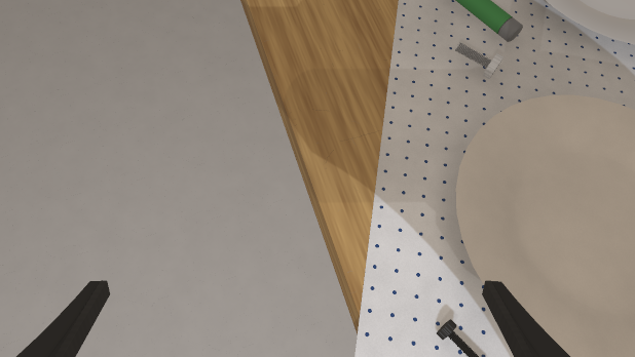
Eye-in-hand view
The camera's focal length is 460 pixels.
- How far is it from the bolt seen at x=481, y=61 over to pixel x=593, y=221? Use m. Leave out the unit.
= 0.141
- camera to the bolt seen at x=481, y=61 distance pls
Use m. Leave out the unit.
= 0.358
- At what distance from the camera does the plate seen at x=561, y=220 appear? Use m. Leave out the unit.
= 0.309
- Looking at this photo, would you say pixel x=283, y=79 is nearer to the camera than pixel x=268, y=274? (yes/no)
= Yes
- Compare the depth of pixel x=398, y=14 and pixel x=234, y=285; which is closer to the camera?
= pixel x=398, y=14
